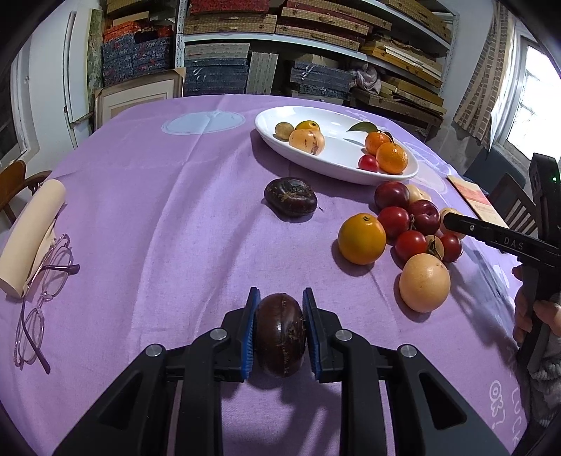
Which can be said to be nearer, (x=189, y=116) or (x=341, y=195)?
(x=341, y=195)

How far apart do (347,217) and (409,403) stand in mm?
182

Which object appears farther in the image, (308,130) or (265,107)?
(265,107)

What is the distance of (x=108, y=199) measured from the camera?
0.180m

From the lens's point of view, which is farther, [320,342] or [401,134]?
[401,134]

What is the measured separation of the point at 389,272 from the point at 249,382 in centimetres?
13.8

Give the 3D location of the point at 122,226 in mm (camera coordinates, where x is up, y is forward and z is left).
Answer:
(13, 160, 148)

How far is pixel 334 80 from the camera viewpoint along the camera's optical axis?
1081mm

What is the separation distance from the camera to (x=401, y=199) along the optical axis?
19.4 centimetres

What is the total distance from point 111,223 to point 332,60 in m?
1.589

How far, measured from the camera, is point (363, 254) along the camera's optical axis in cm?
14.7

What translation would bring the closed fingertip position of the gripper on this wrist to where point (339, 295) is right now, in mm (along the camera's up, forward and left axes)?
(-5, 15, -41)

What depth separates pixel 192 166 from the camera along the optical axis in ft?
0.769

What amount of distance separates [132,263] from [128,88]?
1.402 m

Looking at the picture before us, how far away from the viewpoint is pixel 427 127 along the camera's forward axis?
1276mm

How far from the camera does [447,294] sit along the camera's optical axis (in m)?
0.122

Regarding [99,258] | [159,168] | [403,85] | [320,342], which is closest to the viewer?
[320,342]

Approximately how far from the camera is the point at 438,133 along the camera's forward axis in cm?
127.8

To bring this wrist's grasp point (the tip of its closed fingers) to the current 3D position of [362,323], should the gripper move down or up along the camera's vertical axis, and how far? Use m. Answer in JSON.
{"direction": "down", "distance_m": 0.023}

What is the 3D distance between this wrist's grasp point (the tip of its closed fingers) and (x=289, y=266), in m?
0.031

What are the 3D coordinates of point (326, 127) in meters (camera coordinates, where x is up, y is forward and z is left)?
(0.211, 0.363, -0.084)

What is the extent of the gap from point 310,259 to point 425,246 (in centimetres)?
10.4

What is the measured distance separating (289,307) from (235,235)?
92 millimetres

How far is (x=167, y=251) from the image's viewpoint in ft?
0.490

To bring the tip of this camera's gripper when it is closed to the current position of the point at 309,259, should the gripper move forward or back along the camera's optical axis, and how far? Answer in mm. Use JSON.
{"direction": "forward", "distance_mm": 34}

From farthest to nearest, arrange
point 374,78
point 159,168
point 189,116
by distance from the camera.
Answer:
point 374,78
point 189,116
point 159,168

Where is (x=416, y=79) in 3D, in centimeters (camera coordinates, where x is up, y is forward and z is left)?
(115.5, 100.1, -97.1)
